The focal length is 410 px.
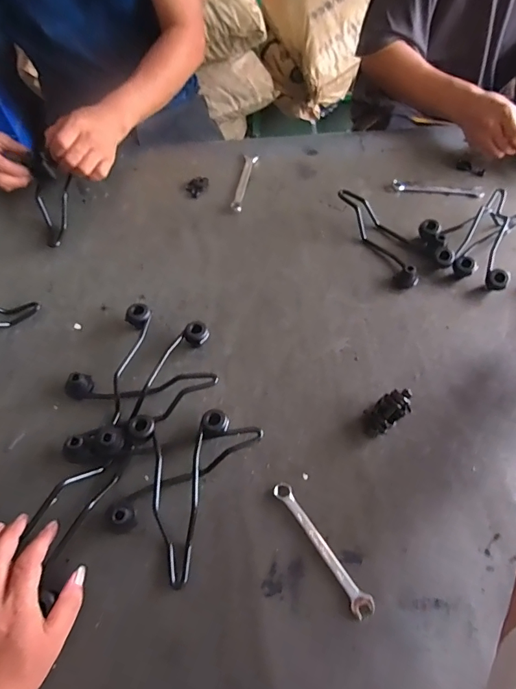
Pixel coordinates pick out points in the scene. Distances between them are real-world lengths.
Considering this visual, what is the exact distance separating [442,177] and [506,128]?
12.0 centimetres

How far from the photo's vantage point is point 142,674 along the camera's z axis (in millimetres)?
409

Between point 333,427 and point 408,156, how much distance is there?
0.575 m

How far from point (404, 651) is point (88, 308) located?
23.55 inches

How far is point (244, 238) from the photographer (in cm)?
69.8

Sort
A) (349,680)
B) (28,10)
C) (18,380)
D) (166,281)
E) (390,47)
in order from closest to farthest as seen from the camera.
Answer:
(349,680) → (18,380) → (166,281) → (28,10) → (390,47)

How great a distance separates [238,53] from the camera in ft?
5.152

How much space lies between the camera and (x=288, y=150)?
2.641 ft

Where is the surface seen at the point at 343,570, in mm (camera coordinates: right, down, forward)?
(97, 255, 448)

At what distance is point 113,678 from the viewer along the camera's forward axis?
406 millimetres

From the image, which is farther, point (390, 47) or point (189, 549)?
point (390, 47)

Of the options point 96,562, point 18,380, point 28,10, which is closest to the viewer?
point 96,562

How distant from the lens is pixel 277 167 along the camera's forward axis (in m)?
0.778

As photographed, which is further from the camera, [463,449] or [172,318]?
[172,318]

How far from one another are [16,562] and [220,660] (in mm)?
232

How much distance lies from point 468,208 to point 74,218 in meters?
0.677

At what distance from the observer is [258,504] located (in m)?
0.486

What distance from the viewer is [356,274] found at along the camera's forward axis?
25.83 inches

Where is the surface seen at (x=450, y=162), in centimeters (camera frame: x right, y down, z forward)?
(36.9, -34.6, 78.4)

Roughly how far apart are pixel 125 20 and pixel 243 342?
64.7cm

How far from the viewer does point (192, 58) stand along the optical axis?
78.5 cm

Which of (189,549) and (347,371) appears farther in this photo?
(347,371)

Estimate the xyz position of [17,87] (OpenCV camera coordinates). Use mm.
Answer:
(-883, -943, 1592)
